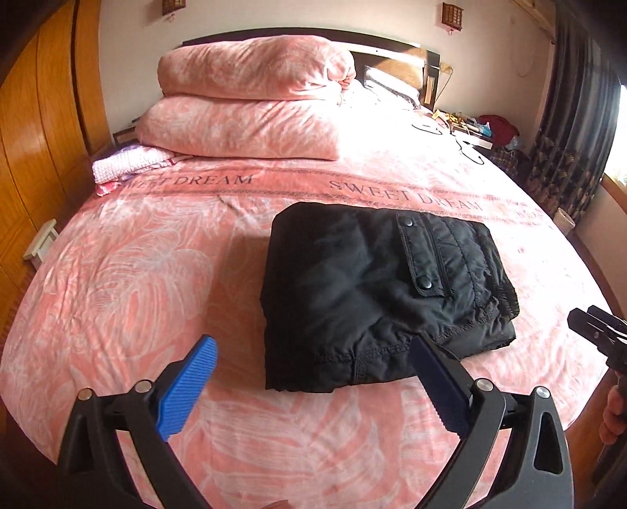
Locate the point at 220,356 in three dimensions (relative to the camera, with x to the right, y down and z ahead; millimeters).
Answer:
(-104, 102, 245)

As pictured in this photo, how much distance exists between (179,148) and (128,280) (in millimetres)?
444

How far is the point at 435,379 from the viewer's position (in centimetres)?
8.4

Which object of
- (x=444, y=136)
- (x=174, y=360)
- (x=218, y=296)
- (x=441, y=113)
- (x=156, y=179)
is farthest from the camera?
(x=441, y=113)

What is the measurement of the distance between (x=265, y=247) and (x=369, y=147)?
55.6 cm

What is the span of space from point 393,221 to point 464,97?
6.947ft

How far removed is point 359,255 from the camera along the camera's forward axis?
25.9cm

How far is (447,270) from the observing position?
0.253 metres

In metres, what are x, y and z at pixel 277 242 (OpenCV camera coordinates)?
(-0.042, -0.028, 0.283)

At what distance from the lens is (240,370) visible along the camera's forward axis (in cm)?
23.7

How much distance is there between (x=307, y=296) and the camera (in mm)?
221

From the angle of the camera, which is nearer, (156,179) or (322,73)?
(322,73)

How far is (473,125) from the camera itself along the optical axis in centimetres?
138.0

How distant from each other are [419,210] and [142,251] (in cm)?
53.9

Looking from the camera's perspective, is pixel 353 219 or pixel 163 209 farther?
pixel 163 209

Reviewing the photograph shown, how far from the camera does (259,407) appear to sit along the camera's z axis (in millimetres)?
213

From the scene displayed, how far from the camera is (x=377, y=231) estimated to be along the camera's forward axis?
10.82 inches

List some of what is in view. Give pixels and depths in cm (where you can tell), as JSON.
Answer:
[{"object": "small pink-white cloth", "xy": [129, 165], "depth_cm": 49.8}, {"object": "black padded pants", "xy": [376, 290], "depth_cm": 23.8}, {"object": "wooden wardrobe", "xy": [35, 137]}]
